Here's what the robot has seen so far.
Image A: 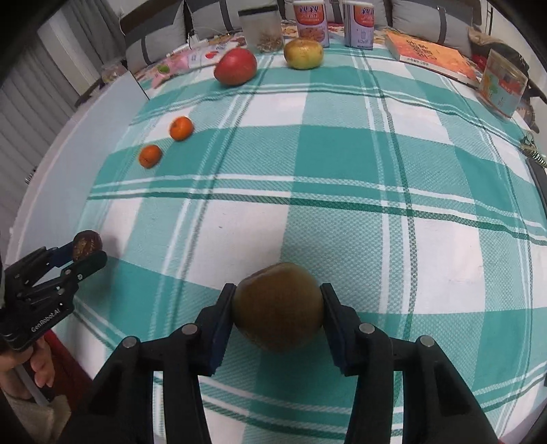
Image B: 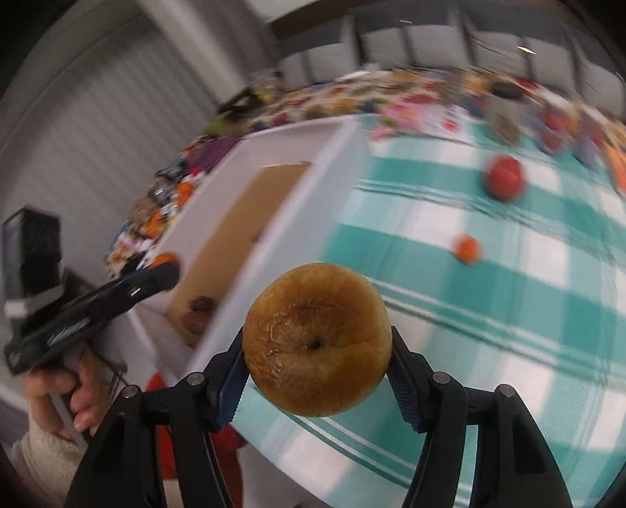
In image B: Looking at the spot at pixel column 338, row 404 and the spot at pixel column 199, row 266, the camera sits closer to the spot at pixel column 338, row 404.
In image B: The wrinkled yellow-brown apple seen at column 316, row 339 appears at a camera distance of 0.083 m.
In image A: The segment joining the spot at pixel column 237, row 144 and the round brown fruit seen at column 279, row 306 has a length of 0.178 m.
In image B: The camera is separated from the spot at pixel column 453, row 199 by 0.306 m.
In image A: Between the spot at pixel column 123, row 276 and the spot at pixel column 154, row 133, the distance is 0.225 m.
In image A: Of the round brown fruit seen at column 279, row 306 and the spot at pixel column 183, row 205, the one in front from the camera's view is the round brown fruit seen at column 279, row 306.
